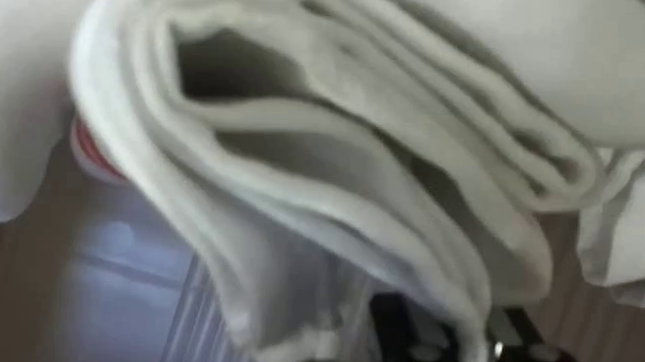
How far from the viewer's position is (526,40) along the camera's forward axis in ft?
0.377

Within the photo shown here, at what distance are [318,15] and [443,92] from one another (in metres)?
0.024

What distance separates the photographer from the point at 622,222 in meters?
0.201

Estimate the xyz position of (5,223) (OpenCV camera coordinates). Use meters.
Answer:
(-0.142, 0.019, 0.321)

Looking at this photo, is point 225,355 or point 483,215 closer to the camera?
point 483,215

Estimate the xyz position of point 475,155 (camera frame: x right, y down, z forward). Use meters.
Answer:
(0.027, -0.004, 0.128)

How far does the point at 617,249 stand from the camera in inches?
8.09

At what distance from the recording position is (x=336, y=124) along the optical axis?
0.119 meters

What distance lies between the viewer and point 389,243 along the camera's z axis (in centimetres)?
12.5

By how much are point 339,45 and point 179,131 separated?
0.028m

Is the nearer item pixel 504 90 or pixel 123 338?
pixel 504 90

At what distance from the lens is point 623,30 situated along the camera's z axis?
0.113 metres

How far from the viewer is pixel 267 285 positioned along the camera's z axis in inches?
5.23

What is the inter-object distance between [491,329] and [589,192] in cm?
3.2

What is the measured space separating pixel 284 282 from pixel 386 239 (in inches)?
0.93

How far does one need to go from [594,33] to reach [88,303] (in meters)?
0.273

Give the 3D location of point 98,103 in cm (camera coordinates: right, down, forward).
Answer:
(-3.4, -1.2, 11.2)

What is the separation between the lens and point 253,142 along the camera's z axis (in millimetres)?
120

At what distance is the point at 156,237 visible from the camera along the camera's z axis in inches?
13.05

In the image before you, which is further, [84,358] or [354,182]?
[84,358]
